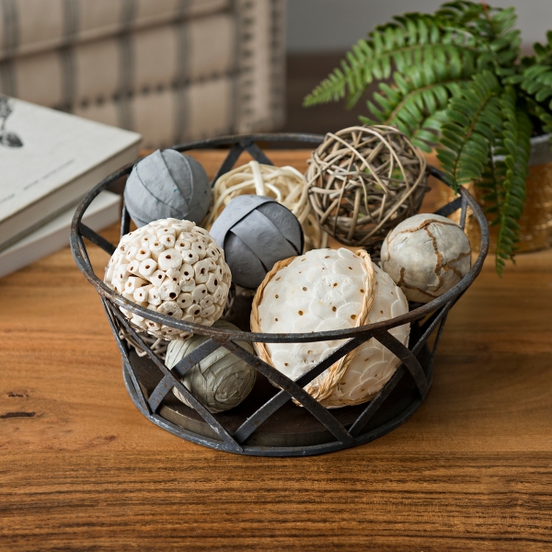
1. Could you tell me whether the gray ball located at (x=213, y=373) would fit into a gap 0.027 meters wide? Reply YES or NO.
NO.
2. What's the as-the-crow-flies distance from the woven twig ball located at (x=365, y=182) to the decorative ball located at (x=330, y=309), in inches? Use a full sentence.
The Euclidean distance from the woven twig ball located at (x=365, y=182) to the decorative ball located at (x=330, y=309) measures 5.5 inches.
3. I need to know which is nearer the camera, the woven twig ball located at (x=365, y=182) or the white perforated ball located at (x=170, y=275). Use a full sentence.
Looking at the woven twig ball located at (x=365, y=182) and the white perforated ball located at (x=170, y=275), what sits nearer the lens is the white perforated ball.
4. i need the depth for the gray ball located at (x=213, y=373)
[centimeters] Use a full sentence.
The distance from the camera to the gray ball located at (x=213, y=373) is 70.3 centimeters.
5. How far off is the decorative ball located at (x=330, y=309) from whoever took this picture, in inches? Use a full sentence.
Measured from the camera, the decorative ball located at (x=330, y=309) is 27.1 inches away.
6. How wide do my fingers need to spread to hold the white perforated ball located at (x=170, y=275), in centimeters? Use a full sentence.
Measured across, the white perforated ball located at (x=170, y=275) comes to 7.9 centimeters.
